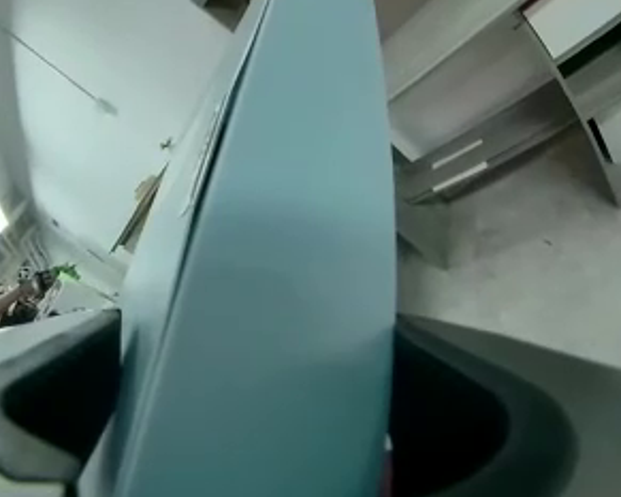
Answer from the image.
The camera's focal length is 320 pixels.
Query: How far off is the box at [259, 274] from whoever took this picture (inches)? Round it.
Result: approximately 4 inches
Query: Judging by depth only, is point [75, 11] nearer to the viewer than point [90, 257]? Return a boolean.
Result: true
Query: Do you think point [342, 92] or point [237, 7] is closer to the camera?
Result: point [342, 92]
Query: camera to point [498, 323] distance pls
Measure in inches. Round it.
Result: approximately 41 inches
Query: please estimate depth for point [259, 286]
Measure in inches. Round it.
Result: approximately 4 inches
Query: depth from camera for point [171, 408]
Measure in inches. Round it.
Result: approximately 3 inches
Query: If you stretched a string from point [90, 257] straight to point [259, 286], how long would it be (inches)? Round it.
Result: approximately 217 inches
